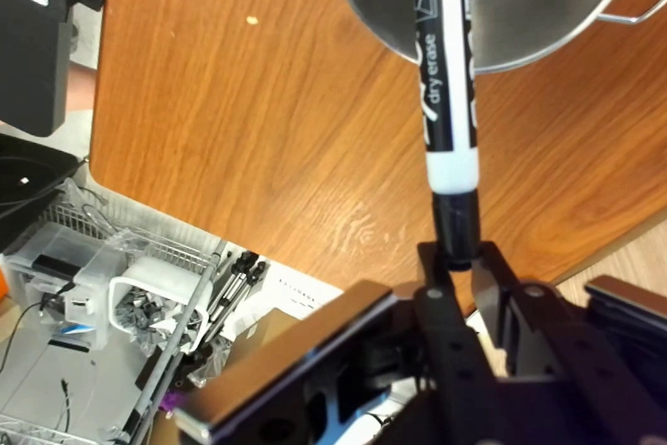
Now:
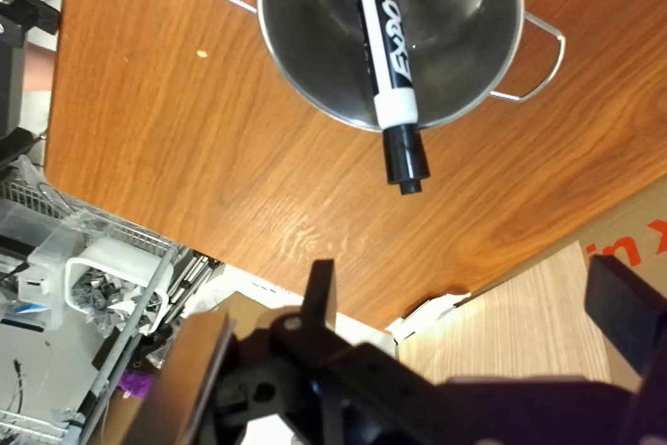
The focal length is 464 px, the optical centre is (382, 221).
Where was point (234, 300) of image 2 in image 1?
[272, 317]
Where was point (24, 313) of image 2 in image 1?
[71, 333]
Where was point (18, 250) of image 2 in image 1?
[64, 270]
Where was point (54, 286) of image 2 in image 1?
[99, 306]
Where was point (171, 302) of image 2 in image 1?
[211, 320]
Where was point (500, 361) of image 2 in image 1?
hidden
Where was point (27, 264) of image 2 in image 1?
[73, 284]
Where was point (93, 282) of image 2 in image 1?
[135, 302]
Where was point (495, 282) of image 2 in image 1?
[571, 271]
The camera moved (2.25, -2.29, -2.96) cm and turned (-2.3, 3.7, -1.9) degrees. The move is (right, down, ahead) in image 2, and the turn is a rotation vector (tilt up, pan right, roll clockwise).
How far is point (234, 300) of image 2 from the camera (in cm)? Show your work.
Match in image 1: (272, 317)
Lens distortion: small
Without the rotation = (272, 317) rotated by (2.3, -3.7, 1.9) degrees = (238, 295)
Parallax in y = 295 − 300 = -5 px, too small to triangulate
Depth by eye ≈ 164.6 cm
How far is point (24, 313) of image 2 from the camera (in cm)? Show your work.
Match in image 1: (71, 333)
Lens distortion: small
Without the rotation = (71, 333) rotated by (2.3, -3.7, 1.9) degrees = (25, 307)
Parallax in y = 307 − 313 = -6 px, too small to triangulate
Depth by eye ≈ 152.6 cm
